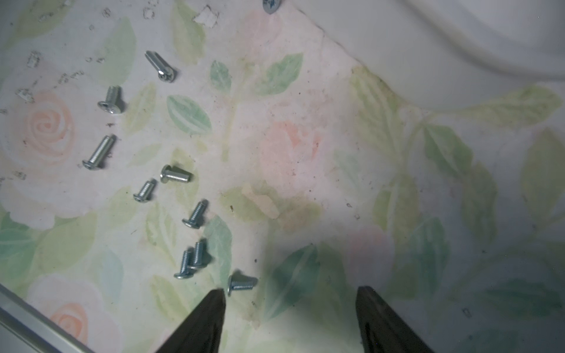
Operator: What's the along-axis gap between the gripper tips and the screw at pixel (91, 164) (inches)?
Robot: The screw at pixel (91, 164): 2.4 inches.
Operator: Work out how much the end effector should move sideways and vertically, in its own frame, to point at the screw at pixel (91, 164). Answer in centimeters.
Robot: The gripper should go 13.2 centimeters to the left and 3.7 centimeters up.
